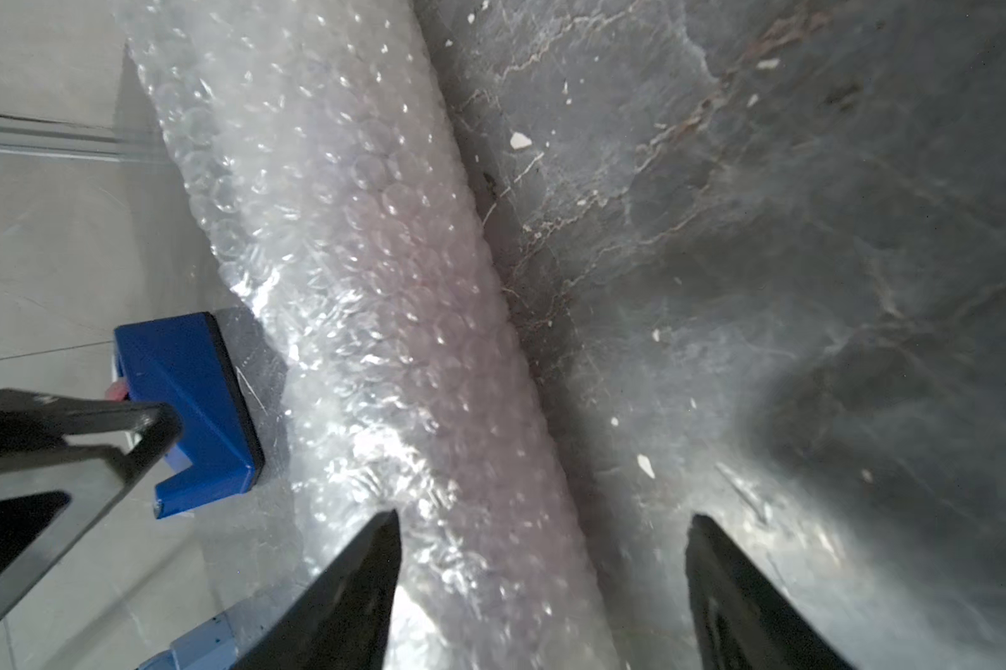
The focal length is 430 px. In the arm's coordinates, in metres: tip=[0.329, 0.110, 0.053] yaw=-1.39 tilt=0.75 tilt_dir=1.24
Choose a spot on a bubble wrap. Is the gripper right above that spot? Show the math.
Bubble wrap: pixel (272, 28)
Spot straight below the gripper: (643, 456)
Error right in the image ≈ -0.102 m
Error up in the image ≈ 0.121 m
Image right, in the arm's axes = (cos(yaw), sin(yaw)) = (cos(-1.39), sin(-1.39)) = (0.180, -0.984)
Image up, in the arm's axes = (-sin(yaw), cos(yaw)) = (0.984, 0.180)
Move = error right × image right + error up × image up = -0.102 × (0.180, -0.984) + 0.121 × (0.984, 0.180) = (0.101, 0.122) m
Target = tip + move = (0.329, 0.110) + (0.101, 0.122) = (0.430, 0.232) m
Length of the move = √(0.101² + 0.122²) = 0.158 m
Lined up (within 0.02 m)? 0.158 ≥ 0.02, so no
